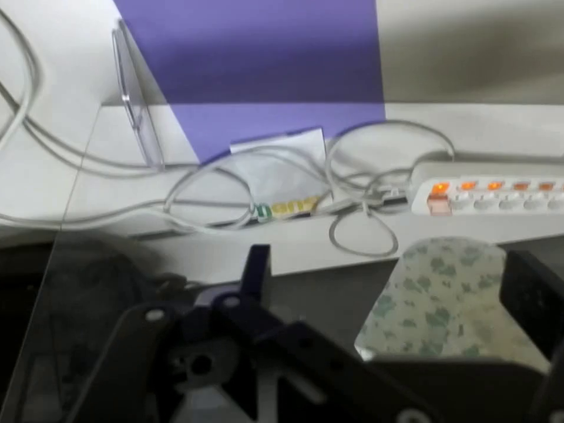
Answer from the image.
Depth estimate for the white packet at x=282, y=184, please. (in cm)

Approx. 62.9 centimetres.

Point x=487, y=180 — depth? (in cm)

Approx. 60.0 centimetres.

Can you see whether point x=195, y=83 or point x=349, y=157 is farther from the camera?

Point x=349, y=157.

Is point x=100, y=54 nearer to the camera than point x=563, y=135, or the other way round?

Point x=100, y=54.

